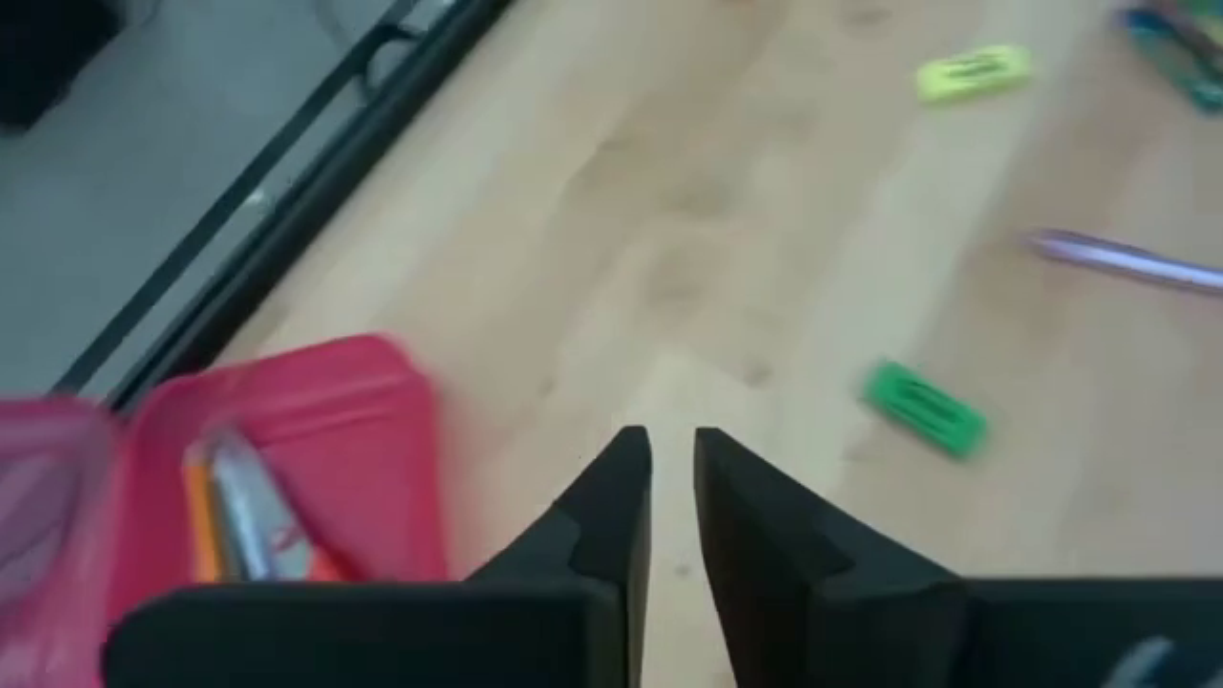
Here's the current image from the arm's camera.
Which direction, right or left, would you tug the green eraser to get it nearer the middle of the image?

left

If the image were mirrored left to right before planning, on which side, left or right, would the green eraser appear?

left

